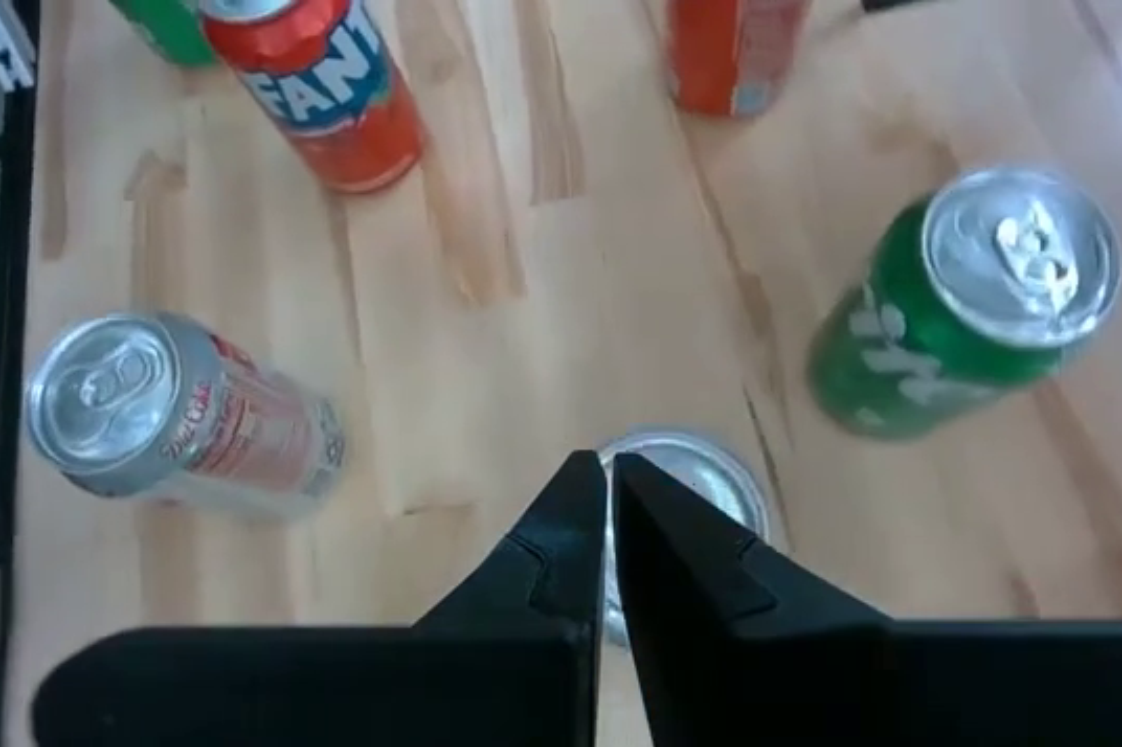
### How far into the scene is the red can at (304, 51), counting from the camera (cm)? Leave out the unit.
26.8

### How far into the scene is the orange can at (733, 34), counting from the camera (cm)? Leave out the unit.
29.2

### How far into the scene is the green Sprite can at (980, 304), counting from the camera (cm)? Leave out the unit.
18.7

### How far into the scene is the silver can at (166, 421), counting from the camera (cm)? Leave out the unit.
21.4

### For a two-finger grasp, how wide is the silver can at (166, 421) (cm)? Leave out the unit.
6.1

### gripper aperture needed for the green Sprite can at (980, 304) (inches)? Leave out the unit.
2.5

